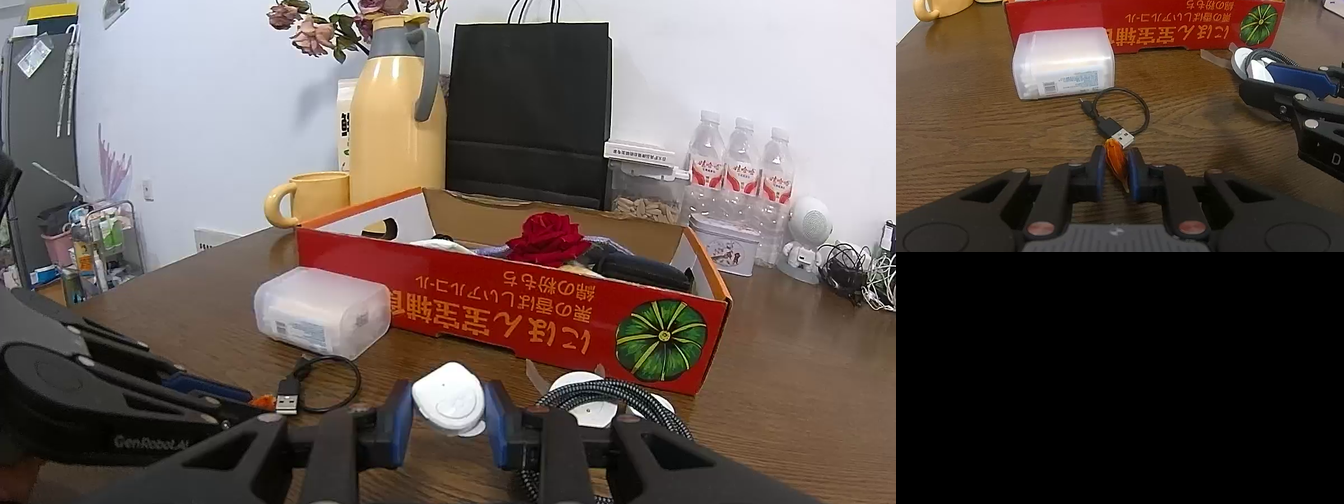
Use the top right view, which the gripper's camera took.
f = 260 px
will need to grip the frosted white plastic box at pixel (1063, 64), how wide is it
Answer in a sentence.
The frosted white plastic box at pixel (1063, 64) has a width of 0.083 metres.
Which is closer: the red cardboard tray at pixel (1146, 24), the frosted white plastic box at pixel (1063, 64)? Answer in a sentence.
Measured from the camera, the closer of the red cardboard tray at pixel (1146, 24) and the frosted white plastic box at pixel (1063, 64) is the frosted white plastic box.
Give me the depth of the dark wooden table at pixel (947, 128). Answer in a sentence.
The picture puts the dark wooden table at pixel (947, 128) at a depth of 0.189 metres.
